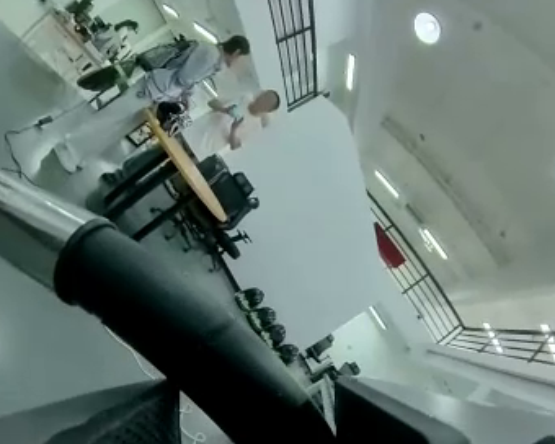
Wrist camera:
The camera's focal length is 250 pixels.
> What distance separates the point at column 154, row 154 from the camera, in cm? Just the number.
185.1
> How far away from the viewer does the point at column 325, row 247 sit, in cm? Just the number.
419.2
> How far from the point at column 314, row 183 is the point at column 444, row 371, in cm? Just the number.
408.4
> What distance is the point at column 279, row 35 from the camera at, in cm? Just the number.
370.1
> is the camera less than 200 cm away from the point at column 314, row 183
no
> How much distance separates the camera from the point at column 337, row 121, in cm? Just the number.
492.8
